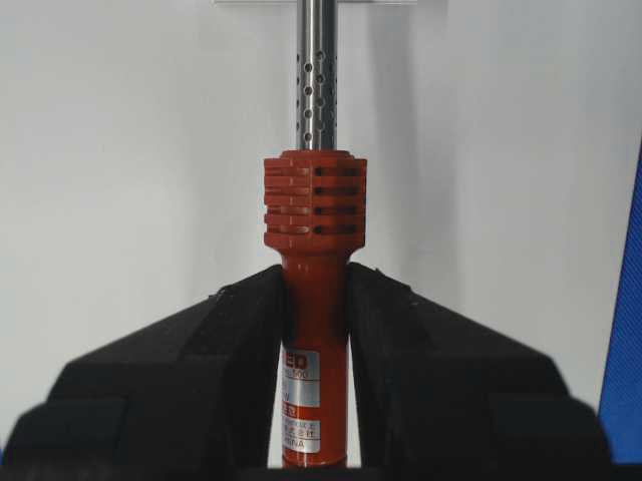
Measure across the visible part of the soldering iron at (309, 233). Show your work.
Actual span ≈ 2.4 cm
Edges: (264, 233), (364, 233)
Apparent span = 364 - 264 = 100 px
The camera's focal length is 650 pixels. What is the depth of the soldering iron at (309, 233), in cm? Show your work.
Distance = focal length · actual span / apparent span = 650 · 2.4 / 100 = 15.6 cm
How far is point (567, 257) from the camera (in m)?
0.234
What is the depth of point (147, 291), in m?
0.215
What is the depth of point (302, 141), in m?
0.155
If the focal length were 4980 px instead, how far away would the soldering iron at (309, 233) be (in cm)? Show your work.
Distance = focal length · actual span / apparent span = 4980 · 2.4 / 100 = 119.5 cm
